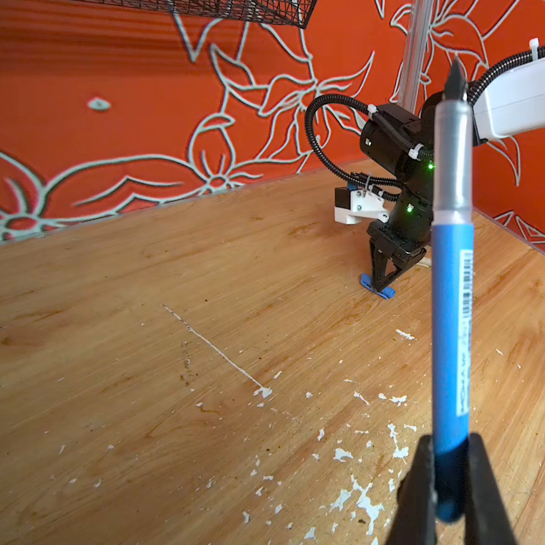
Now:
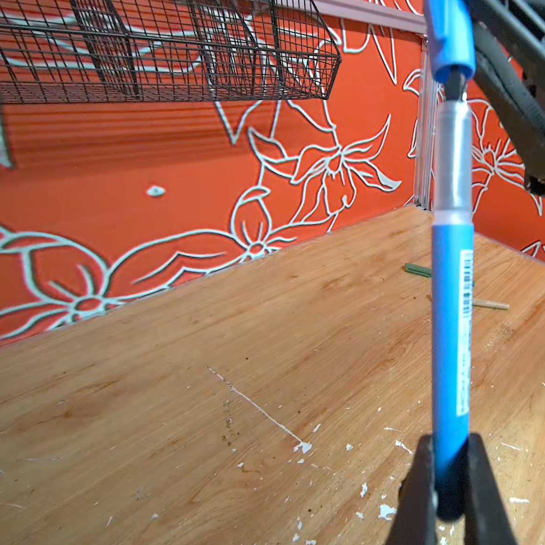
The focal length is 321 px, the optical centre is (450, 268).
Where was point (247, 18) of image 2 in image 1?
out of view
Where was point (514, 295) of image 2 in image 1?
[481, 263]
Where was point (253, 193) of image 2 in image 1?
[214, 121]
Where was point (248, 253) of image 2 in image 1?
[208, 186]
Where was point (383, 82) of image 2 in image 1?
[368, 14]
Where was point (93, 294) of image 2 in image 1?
[26, 213]
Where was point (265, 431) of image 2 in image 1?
[225, 374]
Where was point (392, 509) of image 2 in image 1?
[347, 454]
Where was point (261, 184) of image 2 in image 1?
[224, 112]
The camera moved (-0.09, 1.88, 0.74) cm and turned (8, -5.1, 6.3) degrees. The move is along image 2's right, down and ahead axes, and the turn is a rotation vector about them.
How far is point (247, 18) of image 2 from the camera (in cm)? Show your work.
In image 1: out of view, so can't triangulate
Depth by eye ≈ 47.4 cm
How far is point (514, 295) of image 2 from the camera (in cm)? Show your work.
In image 1: (481, 263)
Lens distortion: small
Corrected for the turn = (481, 263) rotated by (-8, 5.1, -6.3) degrees = (512, 303)
Shift in y = 303 - 295 = 8 px, too small to triangulate
Depth by eye ≈ 59.4 cm
